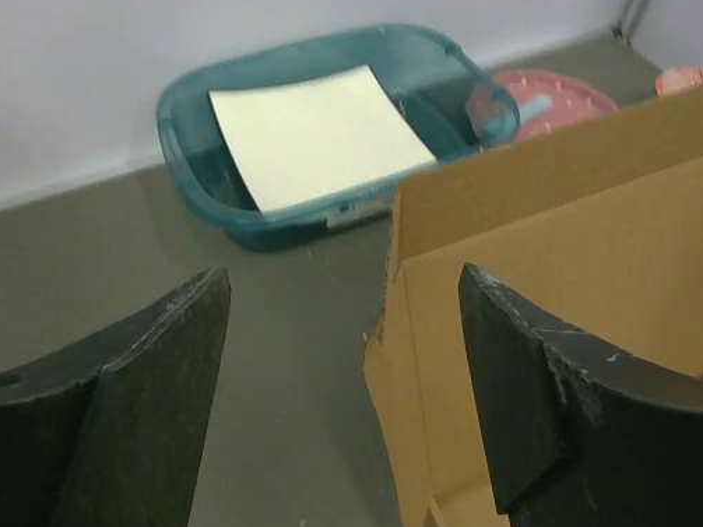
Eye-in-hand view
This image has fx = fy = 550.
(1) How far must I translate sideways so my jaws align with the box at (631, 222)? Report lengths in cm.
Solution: right by 17.0 centimetres
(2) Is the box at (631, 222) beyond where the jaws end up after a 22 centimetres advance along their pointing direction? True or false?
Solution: false
